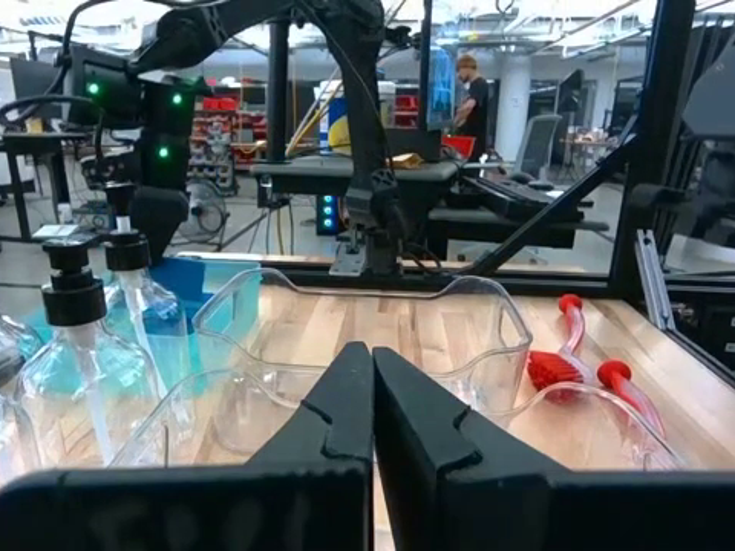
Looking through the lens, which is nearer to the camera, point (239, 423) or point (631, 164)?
point (239, 423)

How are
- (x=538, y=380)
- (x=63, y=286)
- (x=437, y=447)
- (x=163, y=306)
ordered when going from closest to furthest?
(x=437, y=447) → (x=63, y=286) → (x=163, y=306) → (x=538, y=380)

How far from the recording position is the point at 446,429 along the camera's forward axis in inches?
2.73

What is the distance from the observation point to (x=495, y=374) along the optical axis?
0.461 meters

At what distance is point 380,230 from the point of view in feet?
2.519

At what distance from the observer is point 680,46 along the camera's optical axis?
2.151 feet

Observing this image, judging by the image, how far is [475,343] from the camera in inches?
20.26

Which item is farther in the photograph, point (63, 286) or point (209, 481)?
point (63, 286)

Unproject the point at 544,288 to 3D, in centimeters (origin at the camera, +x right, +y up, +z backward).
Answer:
(28.0, -2.1, -81.3)

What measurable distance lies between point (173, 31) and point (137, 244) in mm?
265

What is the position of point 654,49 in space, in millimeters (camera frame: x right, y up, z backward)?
(368, 291, -665)

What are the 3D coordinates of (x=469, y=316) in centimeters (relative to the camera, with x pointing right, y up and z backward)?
(11.4, -4.6, -57.5)

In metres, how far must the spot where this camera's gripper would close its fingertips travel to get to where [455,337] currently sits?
0.430

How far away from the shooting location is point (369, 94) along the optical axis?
671mm

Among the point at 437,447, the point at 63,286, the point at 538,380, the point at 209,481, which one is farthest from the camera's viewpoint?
the point at 538,380

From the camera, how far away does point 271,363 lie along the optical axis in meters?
0.483

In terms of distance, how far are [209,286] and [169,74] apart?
0.243 m

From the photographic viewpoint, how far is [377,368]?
94mm

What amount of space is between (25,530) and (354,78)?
687mm

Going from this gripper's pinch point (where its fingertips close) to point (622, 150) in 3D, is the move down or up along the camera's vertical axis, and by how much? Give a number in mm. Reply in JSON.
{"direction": "up", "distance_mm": 195}

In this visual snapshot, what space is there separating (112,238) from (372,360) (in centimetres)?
31.7

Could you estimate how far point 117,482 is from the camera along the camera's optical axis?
34mm

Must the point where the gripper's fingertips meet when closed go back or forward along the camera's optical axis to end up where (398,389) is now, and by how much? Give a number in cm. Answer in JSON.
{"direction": "back", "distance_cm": 2.7}

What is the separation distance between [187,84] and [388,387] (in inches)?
20.39

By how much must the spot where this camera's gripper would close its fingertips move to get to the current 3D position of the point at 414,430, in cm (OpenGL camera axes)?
(0.5, -0.2, 3.9)

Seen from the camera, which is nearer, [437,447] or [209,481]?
[209,481]

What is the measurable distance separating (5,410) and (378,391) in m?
0.265
